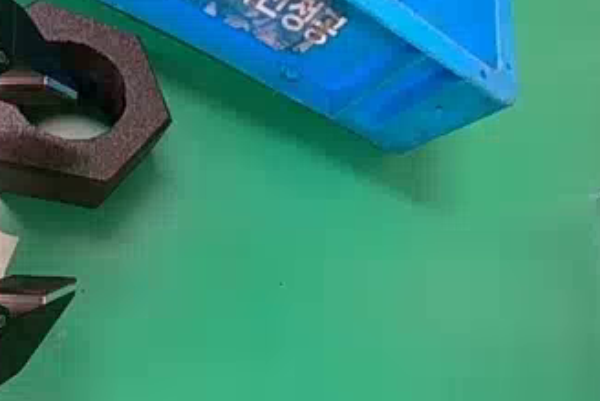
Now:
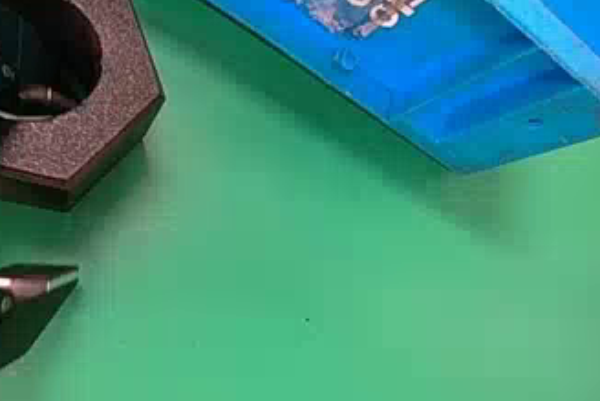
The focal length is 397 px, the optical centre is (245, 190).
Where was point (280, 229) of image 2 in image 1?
[252, 214]
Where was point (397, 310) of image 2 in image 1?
[353, 268]
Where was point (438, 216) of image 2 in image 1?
[379, 190]
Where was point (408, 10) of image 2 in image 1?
[332, 31]
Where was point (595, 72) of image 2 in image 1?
[472, 69]
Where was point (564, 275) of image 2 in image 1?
[487, 227]
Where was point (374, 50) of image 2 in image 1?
[312, 61]
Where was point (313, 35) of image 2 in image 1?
[261, 54]
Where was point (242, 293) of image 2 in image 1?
[228, 267]
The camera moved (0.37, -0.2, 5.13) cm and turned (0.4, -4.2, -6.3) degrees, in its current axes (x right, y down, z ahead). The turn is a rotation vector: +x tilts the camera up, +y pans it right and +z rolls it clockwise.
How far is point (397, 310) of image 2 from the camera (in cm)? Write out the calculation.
Same point in image 1: (353, 268)
Lens distortion: small
With the camera's turn undone = (353, 268) rotated by (-0.4, 4.2, 6.3) degrees = (375, 286)
Parallax in y = 286 − 310 = -24 px
Pixels from centre = 286 − 190 = 96 px
Depth = (focal length × move down − pixels from centre × move ahead) ÷ parallax = (397 × (-0.2) − 96 × 5.13) ÷ (-24) = (-79.4 − 492.48) ÷ (-24) = -571.88 ÷ (-24) = 23.8 cm
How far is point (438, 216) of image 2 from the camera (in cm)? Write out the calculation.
Same point in image 1: (379, 190)
Lens distortion: small
With the camera's turn undone = (379, 190) rotated by (-0.4, 4.2, 6.3) degrees = (411, 210)
Parallax in x = 411 − 438 = -27 px
Pixels from centre = 411 − 245 = 166 px
Depth = (focal length × move right − pixels from centre × move ahead) ÷ parallax = (397 × 0.37 − 166 × 5.13) ÷ (-27) = (146.89 − 851.58) ÷ (-27) = -704.69 ÷ (-27) = 26.1 cm
